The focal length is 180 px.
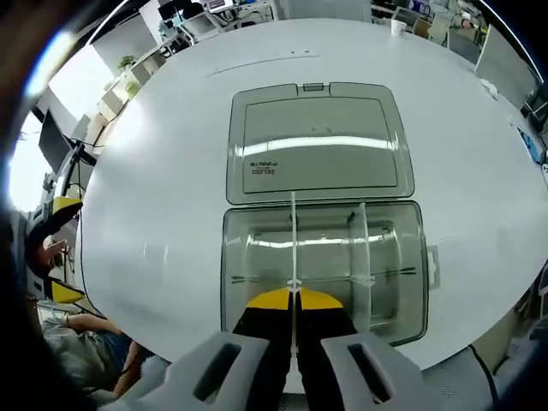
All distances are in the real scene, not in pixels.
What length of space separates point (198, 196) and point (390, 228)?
0.224 meters

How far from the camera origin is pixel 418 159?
0.602ft

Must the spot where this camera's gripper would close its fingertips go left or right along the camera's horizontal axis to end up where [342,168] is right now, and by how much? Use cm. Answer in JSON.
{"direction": "right", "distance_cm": 3.5}

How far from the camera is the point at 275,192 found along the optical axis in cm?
14.9

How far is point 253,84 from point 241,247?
0.966 ft

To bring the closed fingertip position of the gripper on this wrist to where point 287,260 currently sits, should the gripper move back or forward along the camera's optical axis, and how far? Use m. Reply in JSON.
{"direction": "forward", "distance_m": 0.035}

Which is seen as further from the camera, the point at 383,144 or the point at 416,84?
the point at 416,84

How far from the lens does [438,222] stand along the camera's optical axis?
154 millimetres

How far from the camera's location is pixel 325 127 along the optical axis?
0.147 m

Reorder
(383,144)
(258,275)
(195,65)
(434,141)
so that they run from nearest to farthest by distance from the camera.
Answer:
(383,144) < (258,275) < (434,141) < (195,65)

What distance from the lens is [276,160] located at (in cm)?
15.2

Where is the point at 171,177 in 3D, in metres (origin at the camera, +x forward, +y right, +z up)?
(0.228, -0.172, 0.045)

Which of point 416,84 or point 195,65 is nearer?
point 416,84

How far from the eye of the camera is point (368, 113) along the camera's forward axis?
14.1 centimetres

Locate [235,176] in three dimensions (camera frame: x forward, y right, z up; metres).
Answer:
(0.156, -0.046, 0.028)

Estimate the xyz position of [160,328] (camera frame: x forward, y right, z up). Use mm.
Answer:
(155, -169, -161)

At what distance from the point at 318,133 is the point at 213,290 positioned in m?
0.188

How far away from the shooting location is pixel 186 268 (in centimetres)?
17.9

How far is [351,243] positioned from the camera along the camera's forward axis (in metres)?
0.159

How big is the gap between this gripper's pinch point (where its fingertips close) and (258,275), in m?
0.052

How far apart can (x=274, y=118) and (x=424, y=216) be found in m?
0.190

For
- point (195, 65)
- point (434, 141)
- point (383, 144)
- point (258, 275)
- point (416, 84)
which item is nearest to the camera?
point (383, 144)

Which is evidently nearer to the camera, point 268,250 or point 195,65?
point 268,250

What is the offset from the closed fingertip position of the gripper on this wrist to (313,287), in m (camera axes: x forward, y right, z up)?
(0.026, 0.014, -0.017)

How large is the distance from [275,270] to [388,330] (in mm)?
131

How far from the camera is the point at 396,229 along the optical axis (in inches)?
6.10

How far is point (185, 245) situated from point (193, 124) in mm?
211
